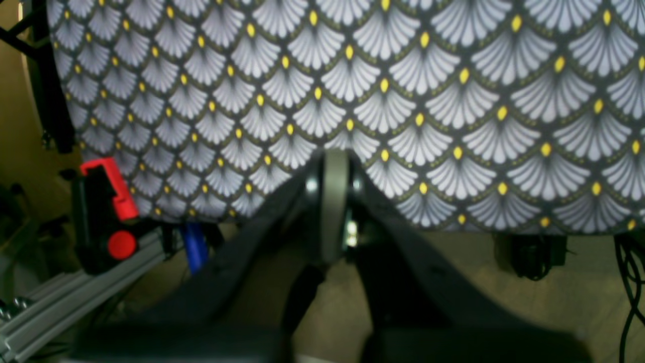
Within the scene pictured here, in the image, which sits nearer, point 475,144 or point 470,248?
point 475,144

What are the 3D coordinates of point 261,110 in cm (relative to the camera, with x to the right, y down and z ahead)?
(-4.2, -4.7, 17.2)

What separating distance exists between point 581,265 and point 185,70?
1168 millimetres

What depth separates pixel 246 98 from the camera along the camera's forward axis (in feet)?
0.565

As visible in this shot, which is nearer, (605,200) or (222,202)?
(605,200)

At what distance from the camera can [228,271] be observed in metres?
0.064

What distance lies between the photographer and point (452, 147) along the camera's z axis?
145 mm

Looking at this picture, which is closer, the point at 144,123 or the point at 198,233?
the point at 144,123

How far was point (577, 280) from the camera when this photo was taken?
2.840ft

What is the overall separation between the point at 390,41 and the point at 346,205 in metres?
0.094

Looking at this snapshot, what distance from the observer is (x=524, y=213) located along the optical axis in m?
0.143

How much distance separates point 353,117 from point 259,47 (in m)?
0.070

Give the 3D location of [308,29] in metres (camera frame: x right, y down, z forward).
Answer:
(-0.010, -0.085, 0.150)

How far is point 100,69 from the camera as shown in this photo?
203 millimetres

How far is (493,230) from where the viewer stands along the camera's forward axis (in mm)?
151

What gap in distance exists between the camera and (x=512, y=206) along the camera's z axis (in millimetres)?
143

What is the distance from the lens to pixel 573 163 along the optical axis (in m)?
0.130

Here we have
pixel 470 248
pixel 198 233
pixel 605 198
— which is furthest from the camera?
pixel 470 248

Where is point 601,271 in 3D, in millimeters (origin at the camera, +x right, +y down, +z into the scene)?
(858, 273, 840)

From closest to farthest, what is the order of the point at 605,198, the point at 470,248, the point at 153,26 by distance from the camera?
the point at 605,198
the point at 153,26
the point at 470,248

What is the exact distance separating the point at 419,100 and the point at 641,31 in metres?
0.091

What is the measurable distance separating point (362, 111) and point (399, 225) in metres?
0.091

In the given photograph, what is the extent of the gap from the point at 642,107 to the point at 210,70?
0.224m
